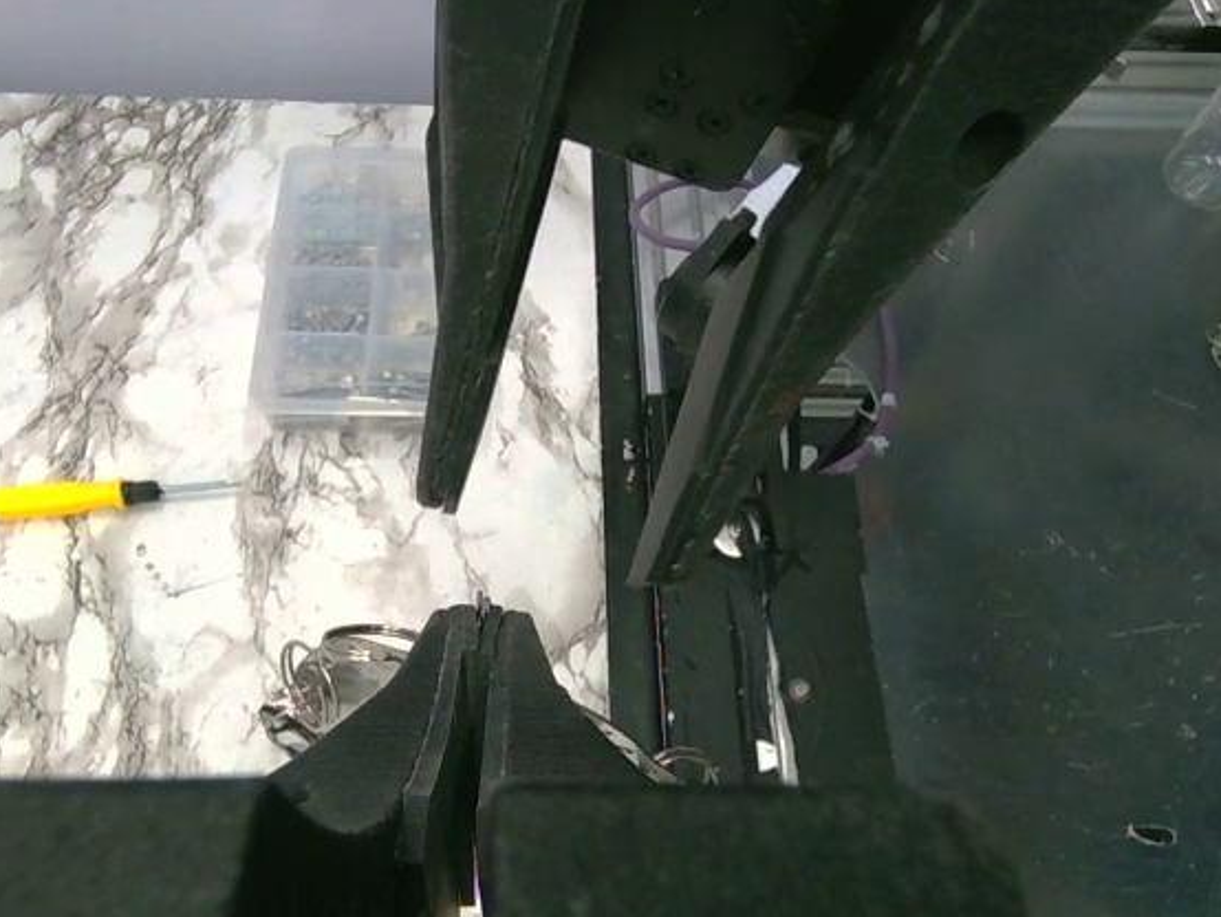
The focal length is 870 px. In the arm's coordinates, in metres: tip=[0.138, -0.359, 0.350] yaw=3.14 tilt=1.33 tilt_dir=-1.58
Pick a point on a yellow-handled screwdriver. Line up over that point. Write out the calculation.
Yellow-handled screwdriver: at (40, 499)
Where the gripper would land: (503, 843)
Gap right in the image: about -0.269 m
Gap up in the image: about 0.186 m
Image right, in the arm's axes = (cos(yaw), sin(yaw)) = (cos(3.14), sin(3.14)) = (-1.000, 0.002)
Image up, in the arm's axes = (-sin(yaw), cos(yaw)) = (-0.002, -1.000)
Move = gap right * image right + gap up * image up = -0.269 * (-1.000, 0.002) + 0.186 * (-0.002, -1.000) = (0.269, -0.187) m
Target = tip + move = (0.138, -0.359) + (0.269, -0.187) = (0.407, -0.546) m
Length of the move = sqrt(0.269^2 + (-0.187)^2) = 0.328 m
Lined up already (within 0.02 m)? 0.328 >= 0.02, so no
